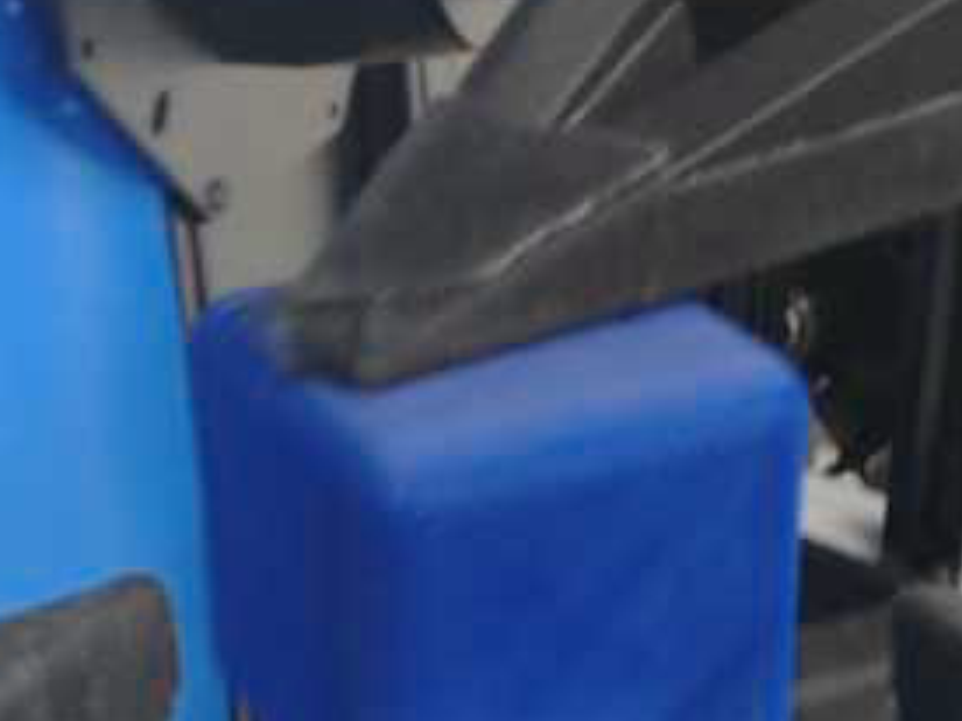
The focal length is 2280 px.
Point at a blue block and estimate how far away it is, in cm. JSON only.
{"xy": [501, 579], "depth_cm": 16.3}
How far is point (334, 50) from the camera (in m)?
0.600
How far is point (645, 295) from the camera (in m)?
0.180
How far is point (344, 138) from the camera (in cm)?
74.3
